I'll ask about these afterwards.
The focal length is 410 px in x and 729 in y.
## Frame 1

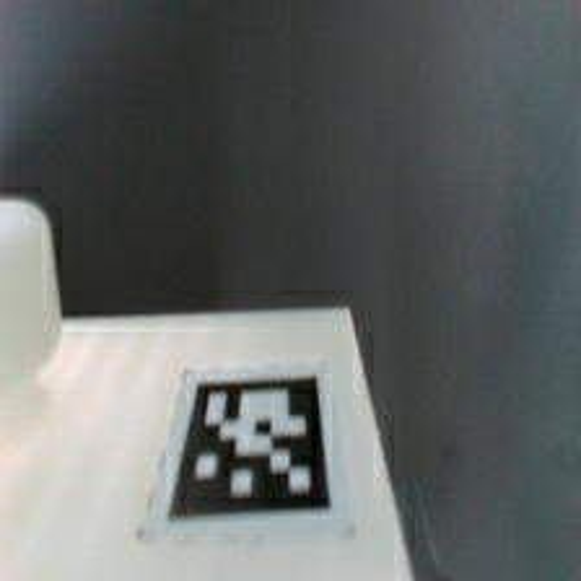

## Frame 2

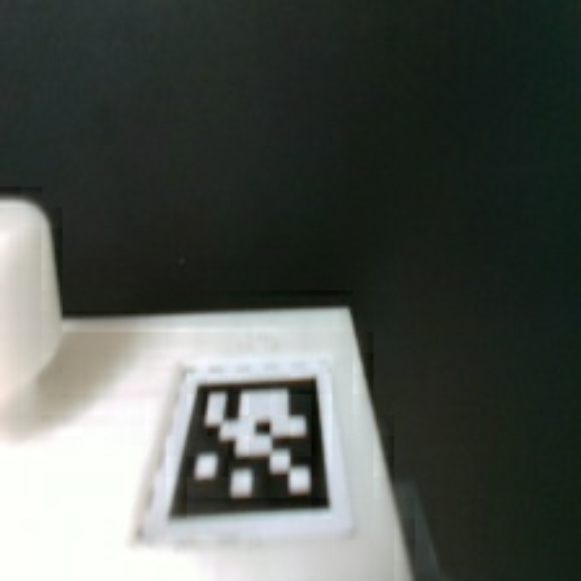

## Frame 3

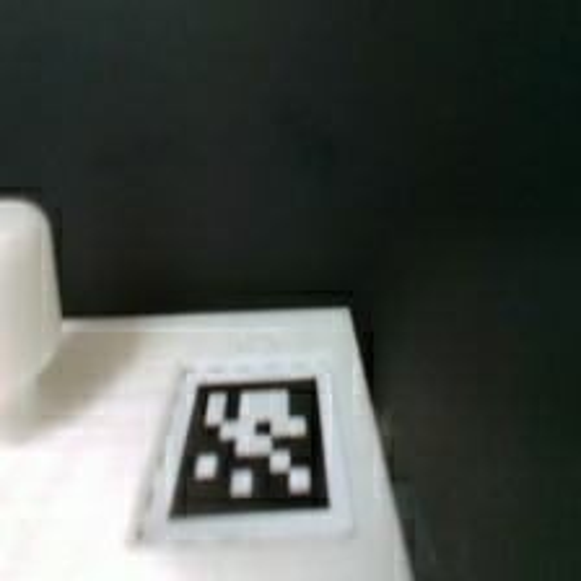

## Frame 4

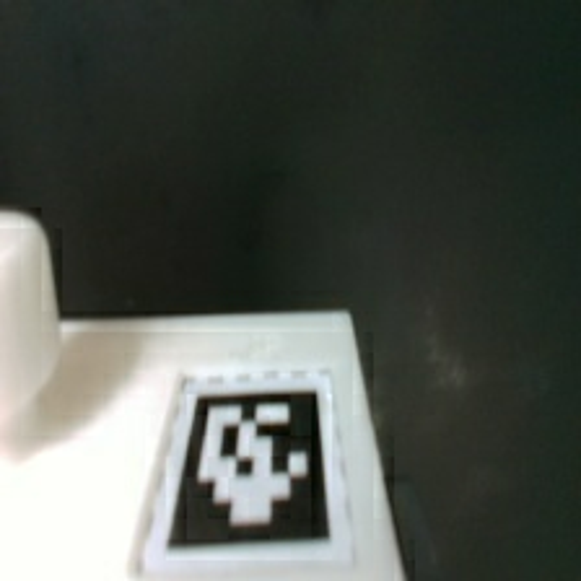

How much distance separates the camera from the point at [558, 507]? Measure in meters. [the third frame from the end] 0.122 meters
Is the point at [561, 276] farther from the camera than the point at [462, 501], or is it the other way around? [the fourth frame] The point at [462, 501]
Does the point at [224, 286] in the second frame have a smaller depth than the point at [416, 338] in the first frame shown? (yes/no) Yes
